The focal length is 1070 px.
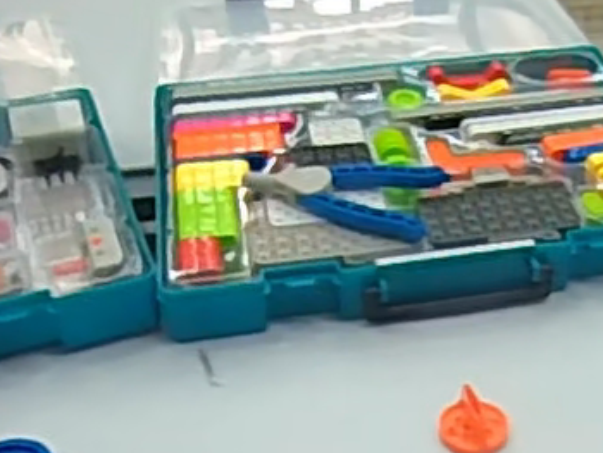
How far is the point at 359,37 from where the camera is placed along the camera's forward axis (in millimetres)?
1024

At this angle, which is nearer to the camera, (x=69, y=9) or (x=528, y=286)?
(x=528, y=286)

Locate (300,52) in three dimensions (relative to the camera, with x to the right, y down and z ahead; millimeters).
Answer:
(0, -170, 1051)

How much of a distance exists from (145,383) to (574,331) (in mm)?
257

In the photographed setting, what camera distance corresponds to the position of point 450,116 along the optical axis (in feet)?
2.602

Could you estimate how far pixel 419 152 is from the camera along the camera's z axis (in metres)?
0.757

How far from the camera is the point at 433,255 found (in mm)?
658

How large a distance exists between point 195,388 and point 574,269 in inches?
9.54

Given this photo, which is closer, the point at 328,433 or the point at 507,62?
the point at 328,433

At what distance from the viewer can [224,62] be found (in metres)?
1.075

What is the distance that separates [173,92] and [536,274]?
0.340m

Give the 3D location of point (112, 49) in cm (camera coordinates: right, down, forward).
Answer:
(-18.2, -17.3, 106.8)

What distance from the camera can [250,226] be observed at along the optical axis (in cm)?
70.3

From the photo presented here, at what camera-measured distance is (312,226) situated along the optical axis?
684 mm

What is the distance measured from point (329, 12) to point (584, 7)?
70.77 inches

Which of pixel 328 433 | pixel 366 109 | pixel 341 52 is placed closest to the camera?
pixel 328 433

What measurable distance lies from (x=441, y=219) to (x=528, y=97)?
178 millimetres

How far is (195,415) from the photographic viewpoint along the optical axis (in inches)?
24.10

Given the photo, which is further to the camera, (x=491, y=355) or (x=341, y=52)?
(x=341, y=52)

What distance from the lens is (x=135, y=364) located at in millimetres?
663

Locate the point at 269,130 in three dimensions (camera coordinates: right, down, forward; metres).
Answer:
(-0.023, -0.072, 0.800)

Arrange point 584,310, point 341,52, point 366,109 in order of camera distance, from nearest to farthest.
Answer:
point 584,310, point 366,109, point 341,52

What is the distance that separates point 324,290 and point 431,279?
0.066 m
